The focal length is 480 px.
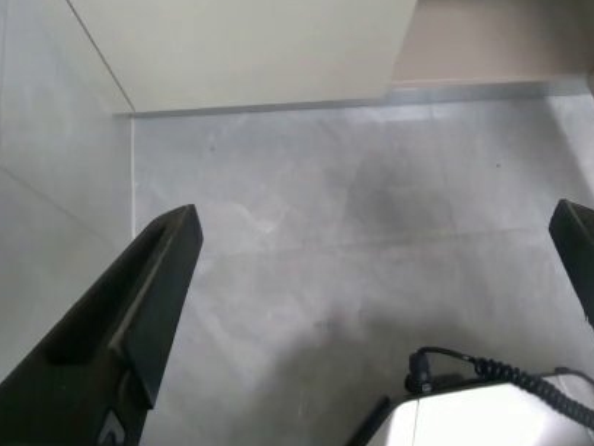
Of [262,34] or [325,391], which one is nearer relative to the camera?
[262,34]

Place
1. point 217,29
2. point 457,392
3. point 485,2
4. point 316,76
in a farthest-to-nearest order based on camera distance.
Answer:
point 485,2 → point 316,76 → point 217,29 → point 457,392

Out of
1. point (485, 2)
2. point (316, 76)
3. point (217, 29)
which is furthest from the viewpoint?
point (485, 2)

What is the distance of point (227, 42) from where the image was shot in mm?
618

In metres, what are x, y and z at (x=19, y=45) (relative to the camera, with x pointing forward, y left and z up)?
(0.500, 0.273, 0.175)

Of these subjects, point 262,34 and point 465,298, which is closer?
point 262,34

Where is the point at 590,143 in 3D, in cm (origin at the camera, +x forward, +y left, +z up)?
(89.3, -58.4, 15.9)

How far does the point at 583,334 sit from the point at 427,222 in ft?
1.103

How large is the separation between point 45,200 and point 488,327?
26.42 inches

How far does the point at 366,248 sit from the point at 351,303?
0.327 ft

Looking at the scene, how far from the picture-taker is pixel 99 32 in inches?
22.98

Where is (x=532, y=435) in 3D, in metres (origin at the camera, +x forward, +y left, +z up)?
(0.501, -0.265, -0.239)

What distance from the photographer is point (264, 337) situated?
0.763 metres

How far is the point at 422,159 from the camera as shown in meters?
0.867

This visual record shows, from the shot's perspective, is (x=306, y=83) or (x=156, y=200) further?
(x=156, y=200)

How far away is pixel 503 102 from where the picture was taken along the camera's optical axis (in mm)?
910

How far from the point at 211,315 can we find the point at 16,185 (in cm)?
37.3

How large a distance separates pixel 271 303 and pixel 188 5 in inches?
17.61

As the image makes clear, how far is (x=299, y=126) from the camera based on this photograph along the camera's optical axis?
2.876 feet

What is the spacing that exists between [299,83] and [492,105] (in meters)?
0.426

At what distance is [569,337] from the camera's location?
775 millimetres

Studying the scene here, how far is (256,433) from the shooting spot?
2.358 ft

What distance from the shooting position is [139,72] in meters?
0.660
